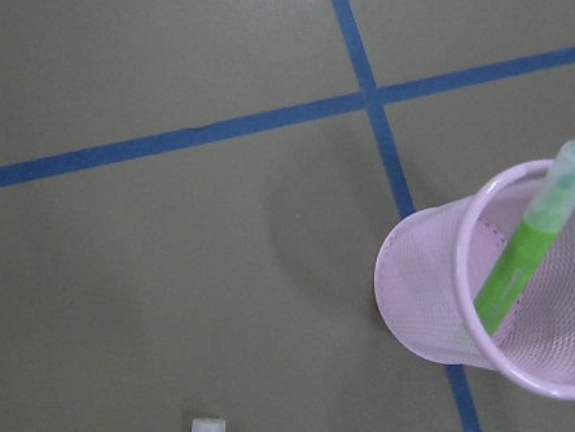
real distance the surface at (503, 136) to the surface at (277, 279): 15.6 cm
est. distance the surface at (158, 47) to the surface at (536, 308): 22.8 cm
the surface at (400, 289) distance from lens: 28.3 cm
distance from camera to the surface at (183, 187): 30.6 cm
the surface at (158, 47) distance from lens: 31.4 cm
